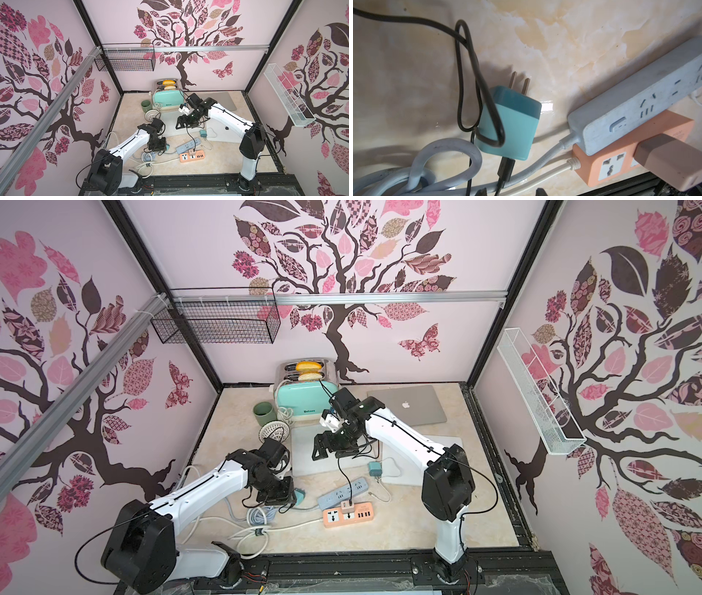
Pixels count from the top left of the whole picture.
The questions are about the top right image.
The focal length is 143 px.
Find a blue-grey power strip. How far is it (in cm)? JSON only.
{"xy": [645, 96], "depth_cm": 13.4}
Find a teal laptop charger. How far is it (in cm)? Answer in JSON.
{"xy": [508, 125], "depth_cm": 9.7}
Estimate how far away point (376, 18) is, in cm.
7.6
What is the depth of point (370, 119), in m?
0.102
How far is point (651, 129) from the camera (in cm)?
17.2
